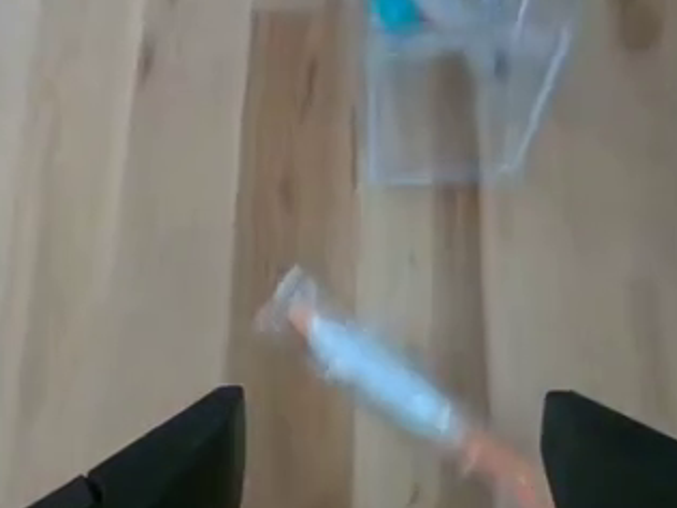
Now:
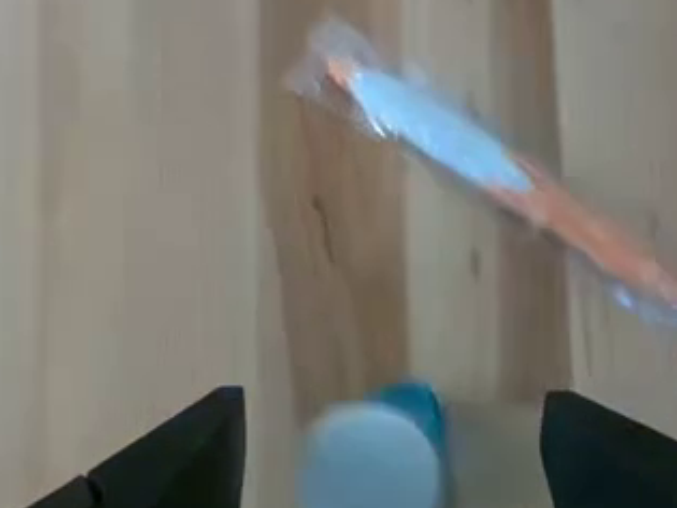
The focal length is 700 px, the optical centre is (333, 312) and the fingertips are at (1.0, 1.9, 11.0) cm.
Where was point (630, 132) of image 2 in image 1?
[549, 386]
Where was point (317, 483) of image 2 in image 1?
out of view
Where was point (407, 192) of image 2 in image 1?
[356, 434]
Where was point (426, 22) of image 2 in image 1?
[378, 280]
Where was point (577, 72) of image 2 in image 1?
[504, 331]
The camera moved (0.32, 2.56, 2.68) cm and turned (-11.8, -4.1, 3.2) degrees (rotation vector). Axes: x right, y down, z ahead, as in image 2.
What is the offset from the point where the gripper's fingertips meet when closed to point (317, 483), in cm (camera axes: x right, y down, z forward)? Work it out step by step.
In image 1: out of view, so can't triangulate
Depth ≈ 11.7 cm
Right of the camera = (x - centre x) · depth / focal length = (317 - 333) · 11.7 / 700 = -0.3 cm
Down from the camera = (y - centre y) · depth / focal length = (483 - 312) · 11.7 / 700 = 2.9 cm
Offset = (right, down, depth) - fingertips = (-0.3, 2.9, 11.7) - (1.0, 1.9, 11.0) = (-1.3, 1.0, 0.7) cm
Between the fingers? maybe
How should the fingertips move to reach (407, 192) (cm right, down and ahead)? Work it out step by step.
In image 1: (356, 434)
Lens distortion: small
Without the rotation = (356, 434) rotated by (11.8, 4.1, -3.2) degrees = (409, 286)
Disparity in y = 286 - 192 = 94 px
Pixels from centre = 286 - 312 = -26 px
Depth = (focal length · move down - pixels from centre · move ahead) / disparity = (700 · 2.56 - (-26) · 2.68) / 94 = (1792 - (-69.68)) / 94 = 1861.68 / 94 = 19.8 cm
Right of the camera = (x - centre x) · depth / focal length = (407 - 333) · 19.8 / 700 = 2.1 cm
Down from the camera = (y - centre y) · depth / focal length = (192 - 312) · 19.8 / 700 = -3.4 cm
Offset = (right, down, depth) - fingertips = (2.1, -3.4, 19.8) - (1.0, 1.9, 11.0) = (1.1, -5.3, 8.8) cm
Between the fingers? no
